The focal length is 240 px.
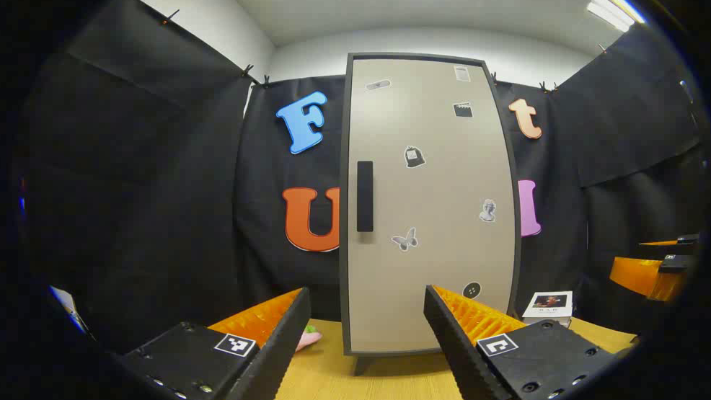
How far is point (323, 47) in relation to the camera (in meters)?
1.620

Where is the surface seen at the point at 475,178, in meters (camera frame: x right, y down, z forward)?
(0.239, -0.047, 0.415)

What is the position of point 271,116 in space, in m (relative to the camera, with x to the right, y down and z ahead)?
(-0.431, -0.470, 1.041)

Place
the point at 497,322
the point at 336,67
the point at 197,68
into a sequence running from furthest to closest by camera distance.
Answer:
the point at 336,67, the point at 197,68, the point at 497,322

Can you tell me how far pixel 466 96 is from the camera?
448 mm

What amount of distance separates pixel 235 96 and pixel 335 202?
76.4 cm

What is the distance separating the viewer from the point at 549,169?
33.01 inches

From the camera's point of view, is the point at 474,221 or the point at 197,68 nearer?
the point at 474,221

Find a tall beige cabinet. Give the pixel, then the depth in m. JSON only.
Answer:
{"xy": [429, 207], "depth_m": 0.417}

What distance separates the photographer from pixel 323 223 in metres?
0.896

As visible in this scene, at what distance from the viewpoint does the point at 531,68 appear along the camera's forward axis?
1174 millimetres

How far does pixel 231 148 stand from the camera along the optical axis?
0.906 meters

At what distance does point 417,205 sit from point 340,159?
0.178m

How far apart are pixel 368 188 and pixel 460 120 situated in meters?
0.268

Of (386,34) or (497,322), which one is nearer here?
(497,322)

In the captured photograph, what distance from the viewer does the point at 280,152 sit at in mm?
1001

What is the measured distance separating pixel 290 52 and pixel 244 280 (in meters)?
2.103

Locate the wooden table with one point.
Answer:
(383,398)

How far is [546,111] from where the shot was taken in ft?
2.928

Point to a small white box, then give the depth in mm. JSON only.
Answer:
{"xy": [549, 305], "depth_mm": 443}

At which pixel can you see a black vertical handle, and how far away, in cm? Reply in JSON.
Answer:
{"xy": [364, 197], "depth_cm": 41.8}
